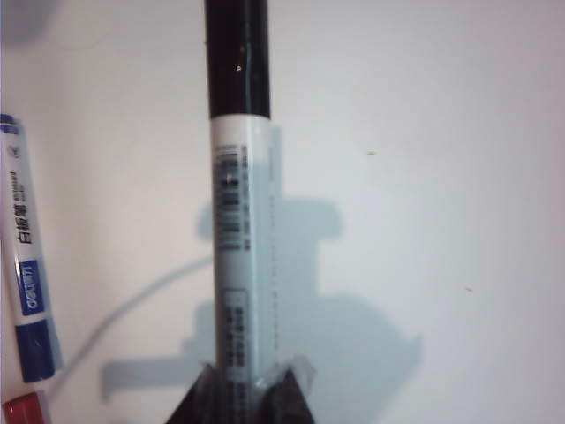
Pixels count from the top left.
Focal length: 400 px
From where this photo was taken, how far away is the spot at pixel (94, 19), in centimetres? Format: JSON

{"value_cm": 24}

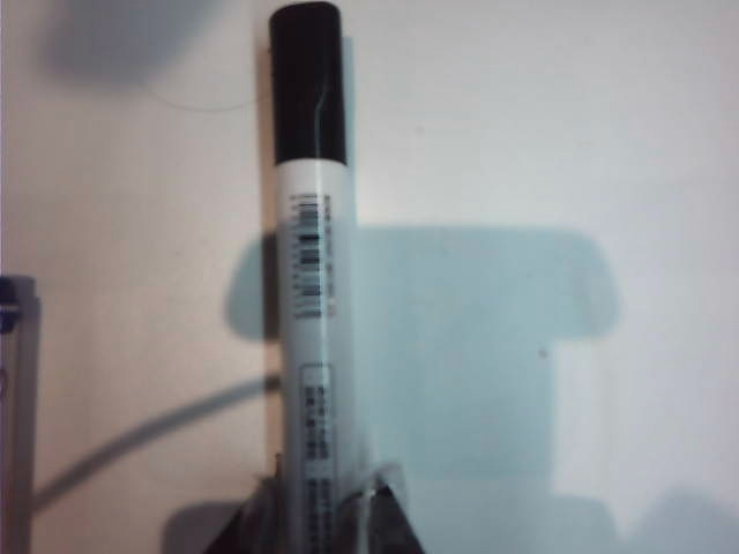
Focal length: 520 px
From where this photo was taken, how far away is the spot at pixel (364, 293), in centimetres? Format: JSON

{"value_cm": 12}

